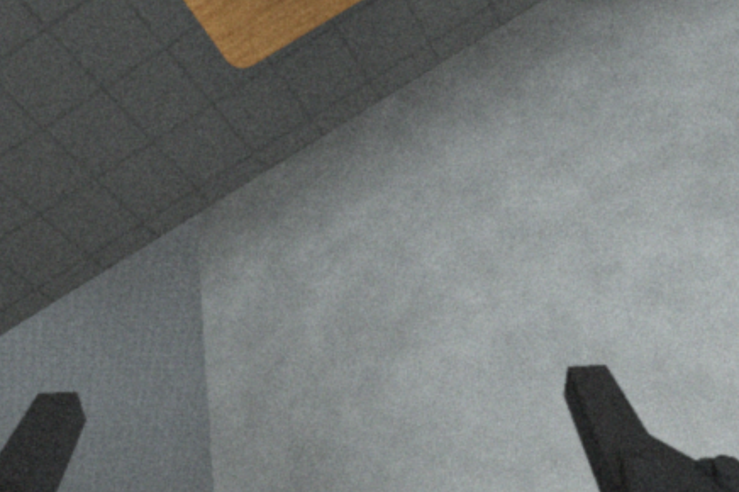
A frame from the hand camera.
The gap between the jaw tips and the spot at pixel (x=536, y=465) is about 0.420 metres.
